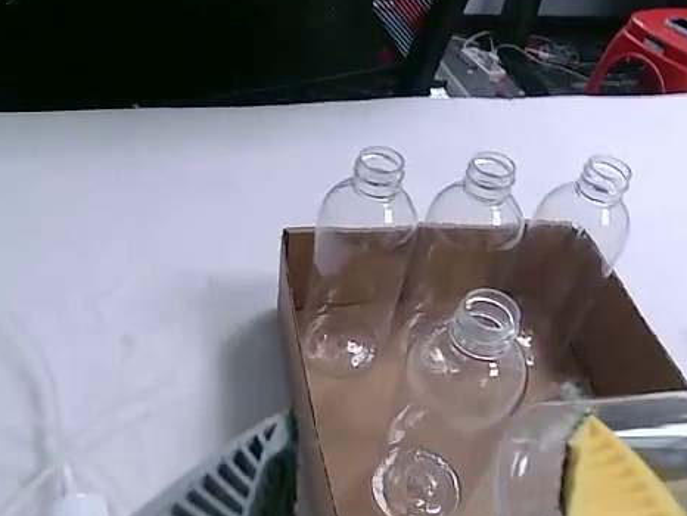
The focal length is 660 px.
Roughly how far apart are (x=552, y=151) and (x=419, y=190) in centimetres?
12.0

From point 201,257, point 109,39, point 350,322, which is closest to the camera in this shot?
point 350,322

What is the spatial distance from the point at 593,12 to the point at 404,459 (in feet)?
8.098

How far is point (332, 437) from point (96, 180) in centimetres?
22.0

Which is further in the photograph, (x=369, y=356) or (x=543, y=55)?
(x=543, y=55)

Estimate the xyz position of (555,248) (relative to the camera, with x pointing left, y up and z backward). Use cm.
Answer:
(-9.4, 0.4, -29.5)

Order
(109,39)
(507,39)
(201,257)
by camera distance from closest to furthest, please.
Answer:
(201,257)
(109,39)
(507,39)

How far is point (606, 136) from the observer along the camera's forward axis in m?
0.511

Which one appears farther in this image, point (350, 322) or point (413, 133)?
point (413, 133)

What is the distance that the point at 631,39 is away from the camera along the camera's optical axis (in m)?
1.573

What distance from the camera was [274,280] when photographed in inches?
14.11

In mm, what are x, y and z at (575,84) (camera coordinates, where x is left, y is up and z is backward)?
(-737, 548, -2135)

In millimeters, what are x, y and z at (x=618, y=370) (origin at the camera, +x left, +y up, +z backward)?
(-126, -52, -302)

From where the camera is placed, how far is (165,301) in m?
0.338

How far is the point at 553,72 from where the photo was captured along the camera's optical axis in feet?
7.123

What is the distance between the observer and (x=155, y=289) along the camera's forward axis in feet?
1.126

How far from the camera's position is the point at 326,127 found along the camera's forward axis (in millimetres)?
472

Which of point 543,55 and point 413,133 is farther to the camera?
point 543,55

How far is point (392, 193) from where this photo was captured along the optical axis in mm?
257

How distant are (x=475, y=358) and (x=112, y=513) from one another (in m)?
0.158

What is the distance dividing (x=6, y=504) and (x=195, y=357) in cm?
9.7

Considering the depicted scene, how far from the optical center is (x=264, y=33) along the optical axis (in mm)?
596

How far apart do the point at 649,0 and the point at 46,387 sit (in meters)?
2.618
